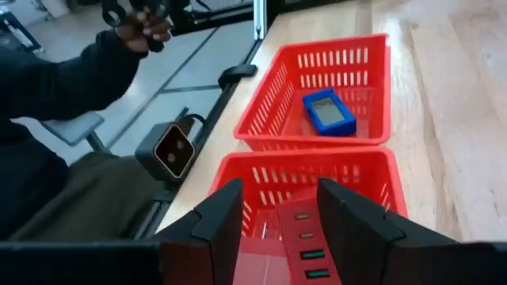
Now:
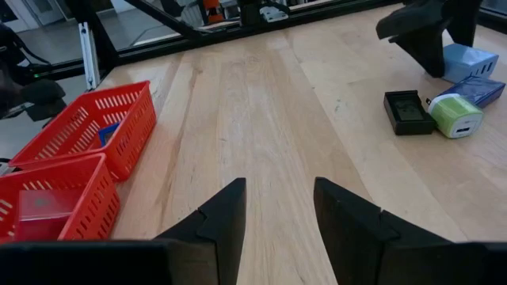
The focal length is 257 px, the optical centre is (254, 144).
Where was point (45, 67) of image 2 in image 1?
[205, 13]
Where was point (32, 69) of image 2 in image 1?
[194, 14]
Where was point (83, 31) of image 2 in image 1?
out of view
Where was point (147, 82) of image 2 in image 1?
[385, 37]
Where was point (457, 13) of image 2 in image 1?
out of view
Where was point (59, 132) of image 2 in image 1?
[264, 98]
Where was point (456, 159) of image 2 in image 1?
out of view
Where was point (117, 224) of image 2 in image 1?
hidden
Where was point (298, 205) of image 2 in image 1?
out of view
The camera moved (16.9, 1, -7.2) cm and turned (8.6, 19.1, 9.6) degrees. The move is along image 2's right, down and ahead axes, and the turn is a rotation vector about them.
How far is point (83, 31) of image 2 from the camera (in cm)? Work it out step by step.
Same point in image 1: out of view, so can't triangulate
Estimated depth ≈ 55.6 cm
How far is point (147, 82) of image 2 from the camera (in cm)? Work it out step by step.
Same point in image 1: (385, 37)
Lens distortion: small
Without the rotation = (385, 37) rotated by (-8.6, -19.1, -9.6) degrees = (273, 77)
Parallax in x = 273 - 147 = 126 px
Pixels from centre = 273 - 254 = 19 px
Depth = (focal length * move right - pixels from centre * move ahead) / parallax = (257 * 16.9 - 19 * (-7.2)) / 126 = (4343.3 - (-136.8)) / 126 = 4480.1 / 126 = 35.6 cm
